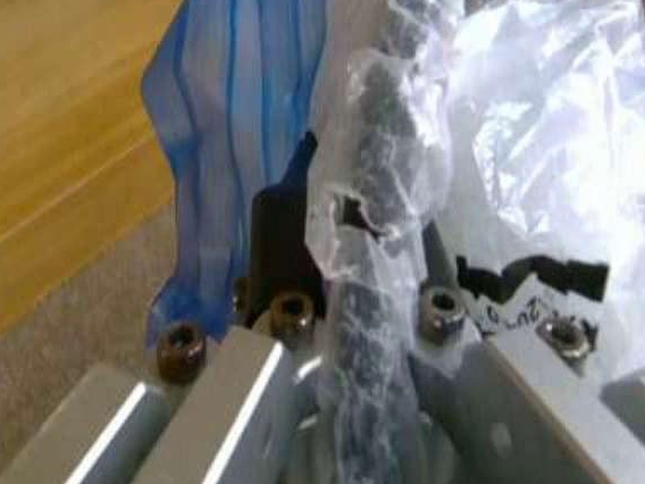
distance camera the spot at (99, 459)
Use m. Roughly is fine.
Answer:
Roughly 0.08 meters.
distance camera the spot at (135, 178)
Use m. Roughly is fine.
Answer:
Roughly 0.43 meters.
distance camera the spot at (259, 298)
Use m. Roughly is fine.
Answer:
Roughly 0.11 meters.
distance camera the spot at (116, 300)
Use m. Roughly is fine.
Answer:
Roughly 0.43 meters.
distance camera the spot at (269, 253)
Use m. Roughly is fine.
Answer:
Roughly 0.11 meters.
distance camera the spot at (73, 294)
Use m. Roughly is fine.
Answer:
Roughly 0.42 meters.
